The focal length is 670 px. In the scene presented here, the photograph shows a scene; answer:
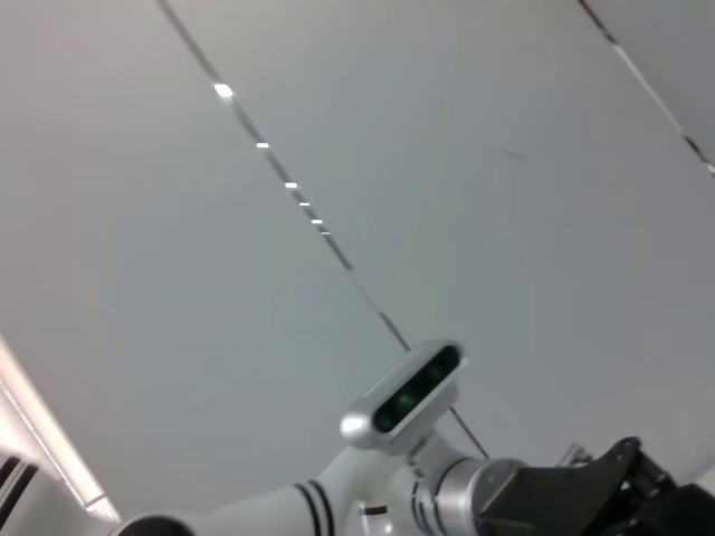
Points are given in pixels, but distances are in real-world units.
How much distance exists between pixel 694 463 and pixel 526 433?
0.190 metres

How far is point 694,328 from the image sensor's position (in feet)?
2.571

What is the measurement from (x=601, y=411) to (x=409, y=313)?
247mm

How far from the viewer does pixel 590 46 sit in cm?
79.8

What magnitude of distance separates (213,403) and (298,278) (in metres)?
0.178

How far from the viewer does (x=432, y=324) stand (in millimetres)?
798

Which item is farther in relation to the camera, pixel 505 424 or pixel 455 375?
pixel 505 424

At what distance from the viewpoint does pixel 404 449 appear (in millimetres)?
431

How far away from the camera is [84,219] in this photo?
0.807 metres

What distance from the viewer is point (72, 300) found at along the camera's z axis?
805 millimetres

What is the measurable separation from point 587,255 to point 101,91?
606 millimetres

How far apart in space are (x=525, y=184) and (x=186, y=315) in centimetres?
43.0

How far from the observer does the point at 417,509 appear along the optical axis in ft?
1.526

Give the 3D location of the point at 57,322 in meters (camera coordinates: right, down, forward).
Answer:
(-0.362, 0.062, 0.804)

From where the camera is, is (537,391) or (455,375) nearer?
(455,375)

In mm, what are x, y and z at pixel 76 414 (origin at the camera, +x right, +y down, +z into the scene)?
(-339, 171, 803)

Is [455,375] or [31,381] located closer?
[455,375]

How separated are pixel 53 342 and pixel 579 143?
2.166 feet

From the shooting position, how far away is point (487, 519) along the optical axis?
15.64 inches

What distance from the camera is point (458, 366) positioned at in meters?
0.442

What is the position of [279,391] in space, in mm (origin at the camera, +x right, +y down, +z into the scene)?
(-100, 144, 799)
